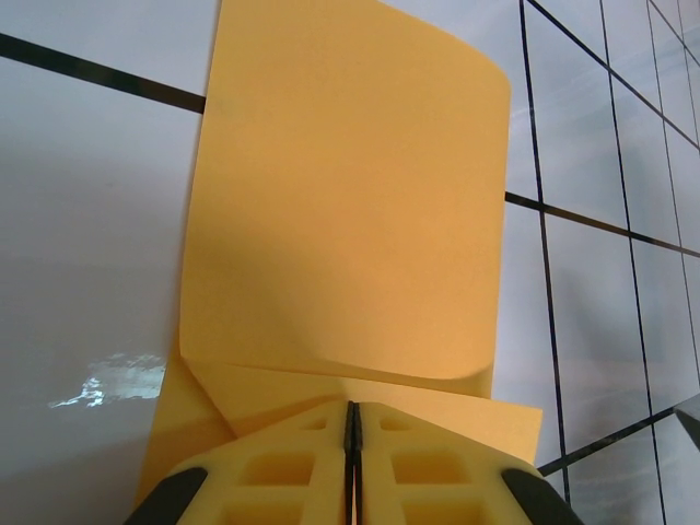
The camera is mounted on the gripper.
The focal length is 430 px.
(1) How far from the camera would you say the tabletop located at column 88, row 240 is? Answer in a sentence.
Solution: Along the camera's viewing axis, the tabletop located at column 88, row 240 is 7.4 cm out.
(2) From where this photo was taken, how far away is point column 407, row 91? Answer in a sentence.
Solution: In this image, the depth of point column 407, row 91 is roughly 13.1 cm.
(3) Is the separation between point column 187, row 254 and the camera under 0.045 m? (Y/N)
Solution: N
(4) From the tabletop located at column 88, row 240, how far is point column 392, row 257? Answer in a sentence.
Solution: The straight-line distance between the tabletop located at column 88, row 240 and point column 392, row 257 is 7.2 cm.
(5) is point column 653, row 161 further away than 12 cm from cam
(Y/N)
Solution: Y
